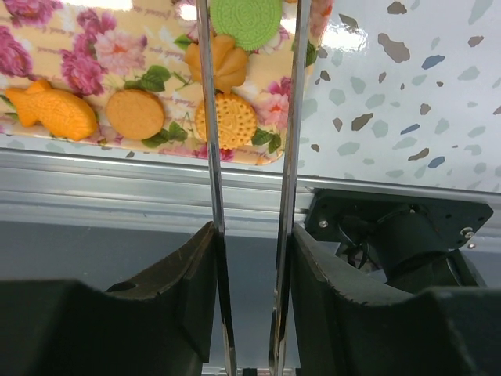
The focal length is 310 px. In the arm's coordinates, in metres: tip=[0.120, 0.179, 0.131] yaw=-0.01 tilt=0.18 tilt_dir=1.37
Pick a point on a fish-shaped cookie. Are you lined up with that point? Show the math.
Fish-shaped cookie: pixel (63, 113)
Where the gripper would land: (249, 120)
Offset right in the picture ≈ -0.133 m
Offset up in the picture ≈ 0.014 m
Picture right, in the arm's axes = (cos(yaw), sin(yaw)) = (cos(-0.01), sin(-0.01)) = (1.000, -0.010)
Picture up, in the arm's axes = (-sin(yaw), cos(yaw)) = (0.010, 1.000)
Move = offset right · picture right + offset up · picture up = -0.133 · (1.000, -0.010) + 0.014 · (0.010, 1.000) = (-0.133, 0.015) m
Goal = tip + move = (0.120, 0.179) + (-0.133, 0.015) = (-0.013, 0.194) m
Distance to move = √((-0.133)² + 0.015²) = 0.134 m
Lined up (within 0.02 m)? 0.134 ≥ 0.02, so no
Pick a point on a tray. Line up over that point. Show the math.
Tray: pixel (95, 52)
Where the gripper would land: (249, 120)
Offset right in the picture ≈ -0.104 m
Offset up in the picture ≈ 0.049 m
Picture right, in the arm's axes = (cos(yaw), sin(yaw)) = (cos(-0.01), sin(-0.01)) = (1.000, -0.010)
Picture up, in the arm's axes = (-sin(yaw), cos(yaw)) = (0.010, 1.000)
Move = offset right · picture right + offset up · picture up = -0.104 · (1.000, -0.010) + 0.049 · (0.010, 1.000) = (-0.104, 0.050) m
Goal = tip + move = (0.120, 0.179) + (-0.104, 0.050) = (0.016, 0.229) m
Distance to move = √((-0.104)² + 0.050²) = 0.115 m
Lined up to begin with (within 0.02 m)? 0.115 ≥ 0.02, so no
